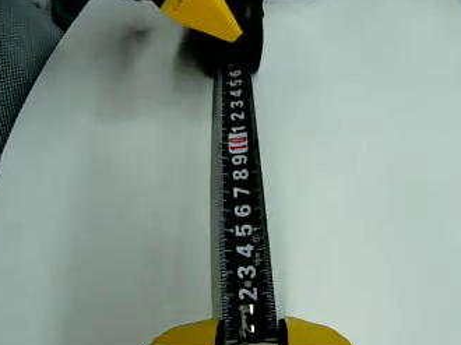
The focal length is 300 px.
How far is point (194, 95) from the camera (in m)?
0.199
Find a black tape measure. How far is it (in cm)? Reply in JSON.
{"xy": [243, 246], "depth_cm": 12.3}
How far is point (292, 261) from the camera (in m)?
0.145
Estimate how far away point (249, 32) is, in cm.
18.2
